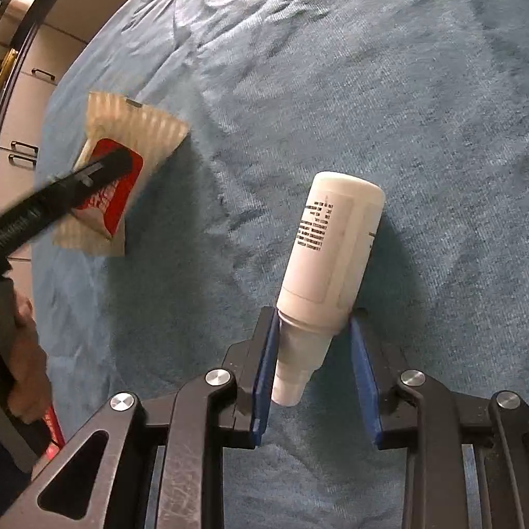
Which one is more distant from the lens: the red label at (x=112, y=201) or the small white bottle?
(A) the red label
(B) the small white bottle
A
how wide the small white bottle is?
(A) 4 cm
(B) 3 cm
B
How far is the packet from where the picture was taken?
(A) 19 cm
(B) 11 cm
A
